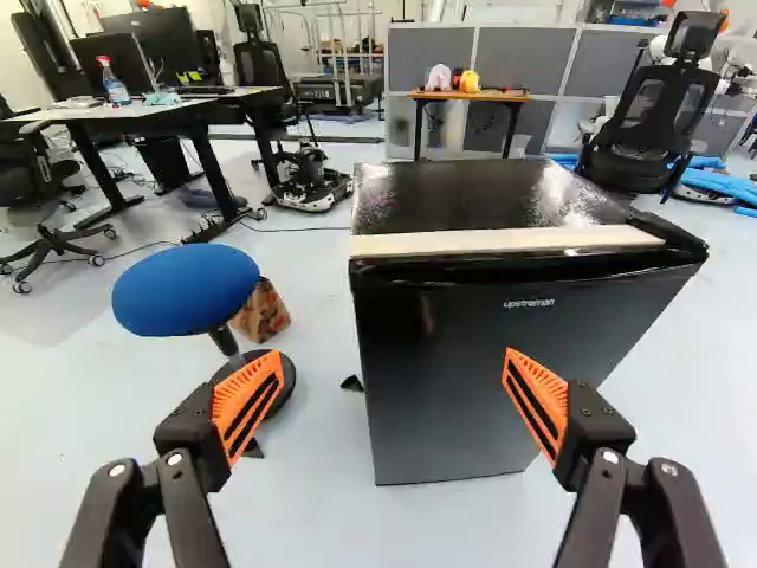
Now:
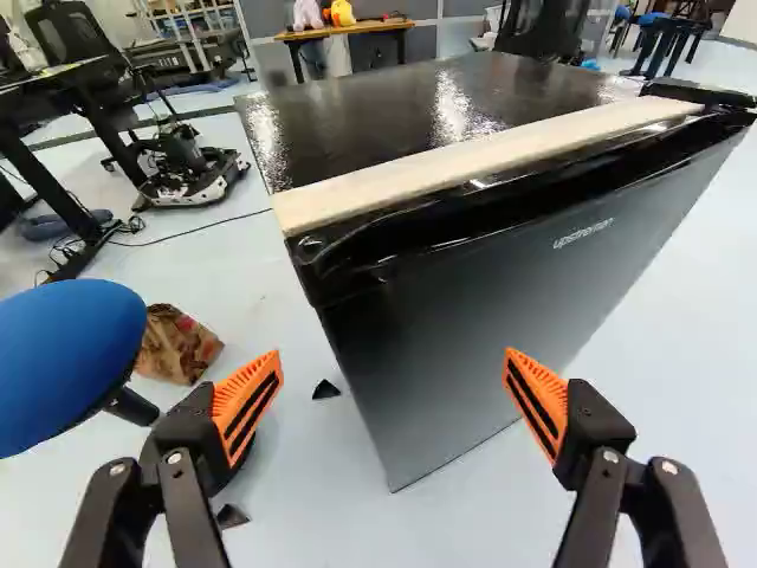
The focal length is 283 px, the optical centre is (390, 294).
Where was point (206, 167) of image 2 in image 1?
[323, 184]
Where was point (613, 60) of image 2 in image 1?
[748, 161]
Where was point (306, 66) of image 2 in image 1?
[427, 119]
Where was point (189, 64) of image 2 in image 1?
[337, 98]
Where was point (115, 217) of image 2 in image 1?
[249, 205]
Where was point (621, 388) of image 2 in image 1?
hidden
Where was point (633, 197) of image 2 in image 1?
[575, 290]
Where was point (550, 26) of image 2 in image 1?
[661, 122]
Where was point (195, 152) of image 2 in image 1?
[320, 171]
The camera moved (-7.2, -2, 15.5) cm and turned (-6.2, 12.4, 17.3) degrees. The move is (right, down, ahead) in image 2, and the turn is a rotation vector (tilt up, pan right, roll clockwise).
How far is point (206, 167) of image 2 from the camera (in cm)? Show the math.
In image 1: (323, 184)
Lens distortion: small
With the camera's turn undone = (323, 184) rotated by (6.2, -12.4, -17.3) degrees = (209, 174)
Shift in y = 174 - 167 = 7 px, too small to triangulate
Estimated depth ≈ 177.8 cm
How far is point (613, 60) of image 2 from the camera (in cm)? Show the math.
In image 1: (748, 161)
Lens distortion: too large to triangulate
Estimated depth ≈ 339.3 cm
